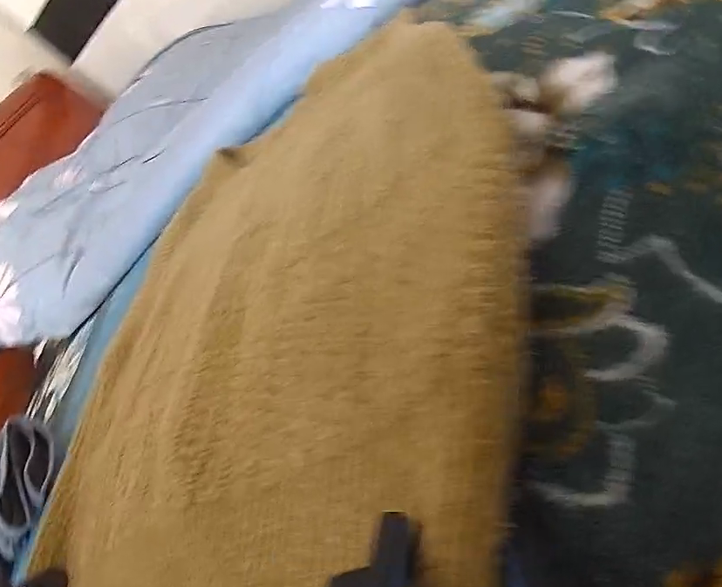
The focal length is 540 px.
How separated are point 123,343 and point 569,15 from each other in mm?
384

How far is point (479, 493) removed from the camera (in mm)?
106

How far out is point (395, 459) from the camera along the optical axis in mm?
130

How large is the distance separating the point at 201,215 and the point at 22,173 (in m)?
1.129

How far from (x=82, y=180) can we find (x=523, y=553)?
44.98 inches

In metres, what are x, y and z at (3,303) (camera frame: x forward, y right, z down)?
(0.867, -0.690, -0.016)

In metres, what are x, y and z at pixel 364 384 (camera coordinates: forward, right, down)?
(0.157, 0.001, 0.027)

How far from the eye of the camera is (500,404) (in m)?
0.120

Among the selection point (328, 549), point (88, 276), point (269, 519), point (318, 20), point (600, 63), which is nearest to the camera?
point (328, 549)

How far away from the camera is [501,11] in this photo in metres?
0.332

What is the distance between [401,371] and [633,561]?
0.080 metres

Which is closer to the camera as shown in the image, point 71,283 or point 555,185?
point 555,185

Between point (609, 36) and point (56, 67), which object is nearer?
point (609, 36)

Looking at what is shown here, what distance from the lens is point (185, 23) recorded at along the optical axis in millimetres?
1626

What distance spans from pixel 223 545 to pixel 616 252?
15.5 centimetres

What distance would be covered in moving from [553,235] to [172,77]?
129.0 centimetres

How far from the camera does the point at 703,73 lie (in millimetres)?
152

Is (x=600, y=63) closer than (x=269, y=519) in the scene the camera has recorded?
No

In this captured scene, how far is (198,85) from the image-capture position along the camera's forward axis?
1.127 m

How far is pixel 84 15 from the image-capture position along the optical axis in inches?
62.11

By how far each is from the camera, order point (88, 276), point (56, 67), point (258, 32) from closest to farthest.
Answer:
point (88, 276), point (258, 32), point (56, 67)

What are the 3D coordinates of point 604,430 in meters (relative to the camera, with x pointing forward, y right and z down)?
(0.109, 0.055, 0.030)

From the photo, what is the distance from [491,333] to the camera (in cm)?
13.2
